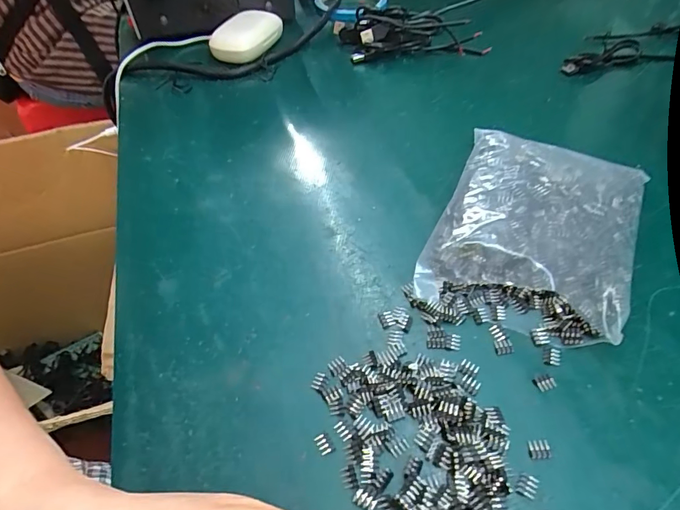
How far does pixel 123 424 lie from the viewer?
216 millimetres

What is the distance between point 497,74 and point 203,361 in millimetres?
392

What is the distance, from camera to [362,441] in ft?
0.671

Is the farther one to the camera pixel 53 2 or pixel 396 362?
pixel 53 2

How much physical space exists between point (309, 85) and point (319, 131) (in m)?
0.070

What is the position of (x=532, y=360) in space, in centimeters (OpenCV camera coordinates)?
(10.6, 5.8, 23.2)

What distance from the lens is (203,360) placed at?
237mm

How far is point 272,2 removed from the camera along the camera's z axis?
48.4cm

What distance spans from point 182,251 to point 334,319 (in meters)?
0.116

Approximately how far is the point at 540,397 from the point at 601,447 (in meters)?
0.033

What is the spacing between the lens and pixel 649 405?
0.704ft

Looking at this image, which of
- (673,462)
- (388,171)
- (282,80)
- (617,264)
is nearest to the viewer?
(673,462)

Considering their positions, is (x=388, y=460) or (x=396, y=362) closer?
(x=388, y=460)

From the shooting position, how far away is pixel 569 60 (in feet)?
1.400

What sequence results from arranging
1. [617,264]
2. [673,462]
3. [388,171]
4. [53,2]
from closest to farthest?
[673,462], [617,264], [388,171], [53,2]

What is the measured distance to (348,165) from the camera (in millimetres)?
342

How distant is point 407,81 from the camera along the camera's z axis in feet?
1.469

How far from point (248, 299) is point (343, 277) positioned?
61 millimetres

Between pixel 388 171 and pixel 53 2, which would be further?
pixel 53 2

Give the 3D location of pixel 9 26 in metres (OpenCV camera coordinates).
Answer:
(-0.595, -0.410, 0.762)

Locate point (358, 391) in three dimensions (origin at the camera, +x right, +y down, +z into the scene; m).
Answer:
(0.010, 0.071, 0.221)

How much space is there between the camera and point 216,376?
0.755ft

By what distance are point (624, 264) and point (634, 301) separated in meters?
0.022
